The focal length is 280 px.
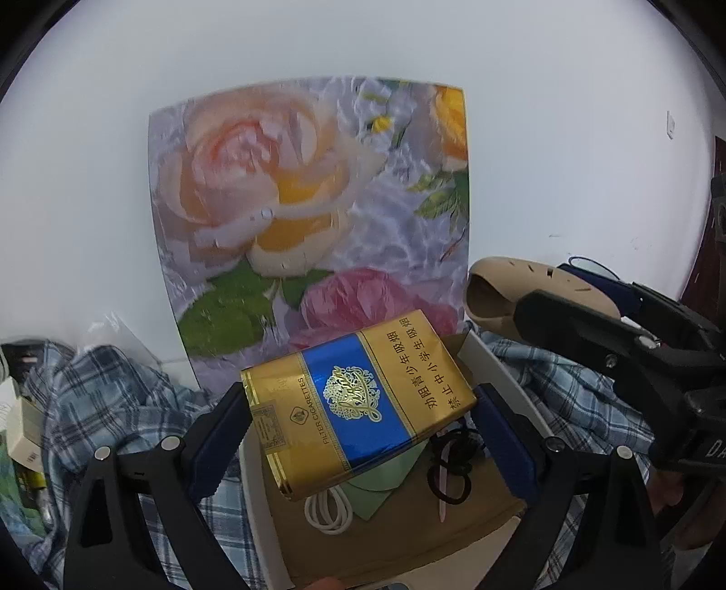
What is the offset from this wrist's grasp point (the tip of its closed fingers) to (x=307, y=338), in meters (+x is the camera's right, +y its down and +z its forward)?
(-0.052, -0.004, 0.131)

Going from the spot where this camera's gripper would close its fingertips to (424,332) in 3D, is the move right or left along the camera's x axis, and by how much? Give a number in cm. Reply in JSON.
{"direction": "right", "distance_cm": 2.7}

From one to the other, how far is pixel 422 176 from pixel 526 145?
204mm

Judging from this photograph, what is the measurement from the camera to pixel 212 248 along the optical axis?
0.21 metres

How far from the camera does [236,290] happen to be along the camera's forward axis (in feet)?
0.75

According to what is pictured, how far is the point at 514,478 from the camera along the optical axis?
0.07 meters

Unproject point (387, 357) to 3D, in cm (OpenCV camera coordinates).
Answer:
(1.0, 2.1, 11.1)

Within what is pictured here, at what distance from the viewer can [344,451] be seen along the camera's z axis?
3.50 inches

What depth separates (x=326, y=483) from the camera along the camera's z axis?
0.273 ft

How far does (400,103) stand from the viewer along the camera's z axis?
198mm

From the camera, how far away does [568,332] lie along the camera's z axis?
71 millimetres

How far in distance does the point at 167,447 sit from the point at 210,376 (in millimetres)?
218

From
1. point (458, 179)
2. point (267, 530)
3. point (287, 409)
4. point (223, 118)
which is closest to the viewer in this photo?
point (287, 409)

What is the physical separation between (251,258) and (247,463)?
166mm

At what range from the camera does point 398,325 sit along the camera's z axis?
119mm

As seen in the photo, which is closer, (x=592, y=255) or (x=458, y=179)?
(x=458, y=179)

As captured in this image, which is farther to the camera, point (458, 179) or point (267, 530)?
point (458, 179)

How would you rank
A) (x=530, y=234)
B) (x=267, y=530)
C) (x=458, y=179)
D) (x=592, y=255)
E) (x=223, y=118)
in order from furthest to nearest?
(x=592, y=255) → (x=530, y=234) → (x=458, y=179) → (x=223, y=118) → (x=267, y=530)

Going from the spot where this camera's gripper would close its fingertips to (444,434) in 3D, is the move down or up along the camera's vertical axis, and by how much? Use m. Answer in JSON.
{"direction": "down", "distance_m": 0.073}

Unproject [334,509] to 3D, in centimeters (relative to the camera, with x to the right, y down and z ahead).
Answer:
(-2.1, 15.0, 16.6)

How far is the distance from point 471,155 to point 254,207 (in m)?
0.25

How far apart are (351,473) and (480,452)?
0.566 ft

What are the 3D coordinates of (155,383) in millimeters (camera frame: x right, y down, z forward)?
(-235, 88, 243)

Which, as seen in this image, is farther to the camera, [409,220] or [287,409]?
[409,220]

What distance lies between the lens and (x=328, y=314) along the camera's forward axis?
258 mm

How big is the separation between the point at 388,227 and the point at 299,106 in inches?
5.25

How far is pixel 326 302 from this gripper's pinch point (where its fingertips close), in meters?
0.13
